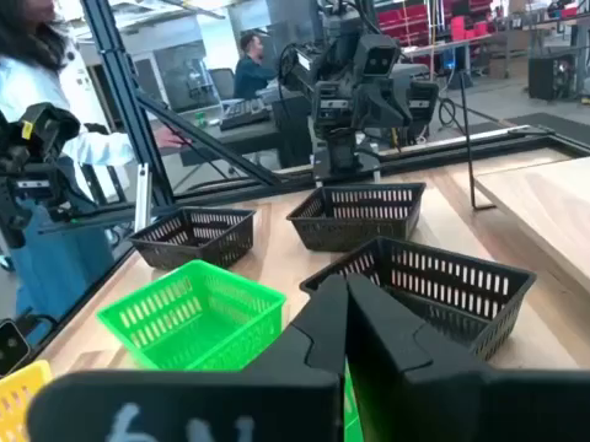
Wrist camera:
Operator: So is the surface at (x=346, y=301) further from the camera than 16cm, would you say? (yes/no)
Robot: No.
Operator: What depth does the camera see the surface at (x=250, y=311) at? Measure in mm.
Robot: 382mm.
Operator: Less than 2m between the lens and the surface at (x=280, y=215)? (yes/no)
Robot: Yes.
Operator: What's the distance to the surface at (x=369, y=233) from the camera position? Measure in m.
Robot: 0.485m.
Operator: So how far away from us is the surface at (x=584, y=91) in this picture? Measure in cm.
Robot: 372.3cm.
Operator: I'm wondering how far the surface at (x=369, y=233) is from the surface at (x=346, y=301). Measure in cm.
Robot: 40.7cm.
